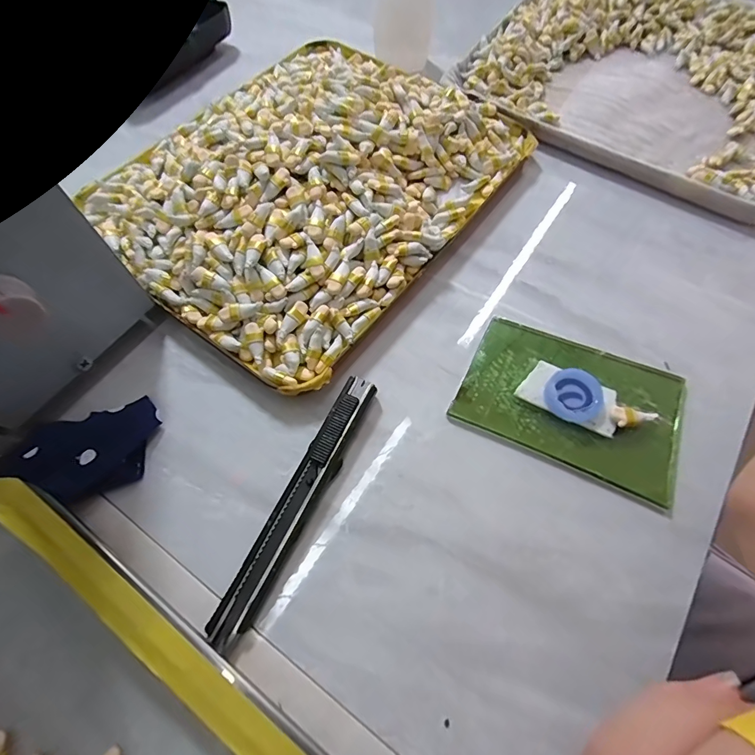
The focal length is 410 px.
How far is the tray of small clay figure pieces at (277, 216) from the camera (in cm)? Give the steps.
Opposite edges: (420, 75), (192, 330)
Actual size: about 20.7 cm
Size in the image = sqrt((420 - 192)^2 + (330 - 75)^2) = 342 px
Distance from the camera = focal length * actual size / size in the image = 410 * 20.7 / 342 = 24.8 cm
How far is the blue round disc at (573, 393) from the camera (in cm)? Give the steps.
Opposite edges: (543, 396), (603, 396)
Actual size: about 3.0 cm
Size in the image = 603 - 543 = 60 px
Distance from the camera = focal length * actual size / size in the image = 410 * 3.0 / 60 = 20.5 cm
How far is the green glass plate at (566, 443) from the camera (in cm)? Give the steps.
Opposite edges: (473, 356), (678, 446)
Actual size: about 11.3 cm
Size in the image = sqrt((678 - 473)^2 + (446 - 356)^2) = 224 px
Distance from the camera = focal length * actual size / size in the image = 410 * 11.3 / 224 = 20.7 cm
